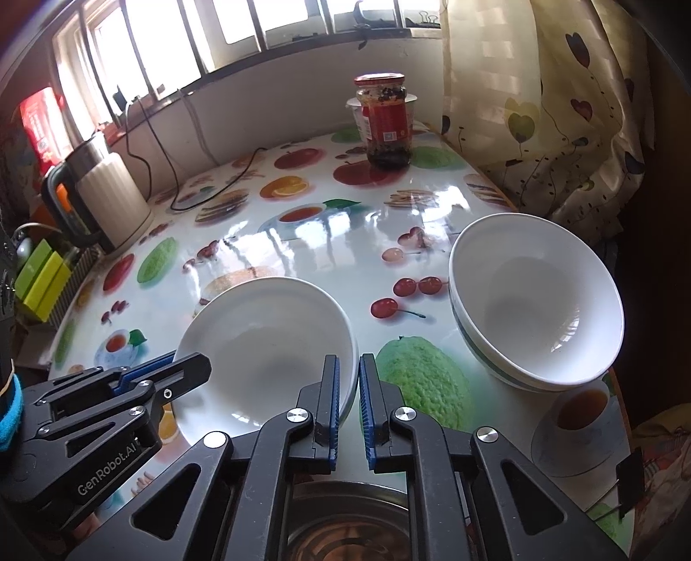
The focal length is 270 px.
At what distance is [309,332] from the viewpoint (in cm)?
15.2

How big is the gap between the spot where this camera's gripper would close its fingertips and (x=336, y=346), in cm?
1.3

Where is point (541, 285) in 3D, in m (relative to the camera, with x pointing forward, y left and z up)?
(0.135, -0.124, 0.004)

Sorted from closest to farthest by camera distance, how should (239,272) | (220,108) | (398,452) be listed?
1. (398,452)
2. (239,272)
3. (220,108)

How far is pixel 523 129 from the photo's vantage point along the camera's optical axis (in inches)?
11.41

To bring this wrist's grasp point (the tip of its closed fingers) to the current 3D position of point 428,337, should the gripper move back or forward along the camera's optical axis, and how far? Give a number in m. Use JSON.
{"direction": "forward", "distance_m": 0.051}

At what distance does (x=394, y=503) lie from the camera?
91 millimetres

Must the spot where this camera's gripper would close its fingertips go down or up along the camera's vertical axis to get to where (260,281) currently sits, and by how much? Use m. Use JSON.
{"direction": "up", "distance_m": 0.044}

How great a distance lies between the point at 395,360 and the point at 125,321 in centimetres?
32.9

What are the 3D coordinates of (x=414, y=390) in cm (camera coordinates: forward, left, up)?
(16.0, -4.5, -6.3)

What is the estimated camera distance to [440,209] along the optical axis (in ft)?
0.869

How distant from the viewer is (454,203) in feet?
0.879

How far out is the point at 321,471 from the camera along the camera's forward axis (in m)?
0.066

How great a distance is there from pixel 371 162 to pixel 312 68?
0.282m

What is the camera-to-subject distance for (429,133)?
41.9 cm

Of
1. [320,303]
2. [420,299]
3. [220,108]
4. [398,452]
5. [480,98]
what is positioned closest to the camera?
[398,452]

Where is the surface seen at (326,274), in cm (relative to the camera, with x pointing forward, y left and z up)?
(23.6, 1.6, 1.7)

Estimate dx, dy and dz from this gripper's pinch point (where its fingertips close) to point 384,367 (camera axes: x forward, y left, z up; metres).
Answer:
(0.044, -0.026, -0.014)

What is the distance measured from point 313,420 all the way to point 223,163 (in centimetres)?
62.4

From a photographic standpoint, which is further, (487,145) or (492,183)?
(487,145)

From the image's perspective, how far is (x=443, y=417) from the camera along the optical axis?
144mm

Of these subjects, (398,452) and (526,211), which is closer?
(398,452)

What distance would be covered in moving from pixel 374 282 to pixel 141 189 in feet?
2.204

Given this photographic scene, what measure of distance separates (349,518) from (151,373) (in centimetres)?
13.0

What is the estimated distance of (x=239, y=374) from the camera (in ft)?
0.507

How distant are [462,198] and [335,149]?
26.1 cm

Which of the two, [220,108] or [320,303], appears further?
[220,108]
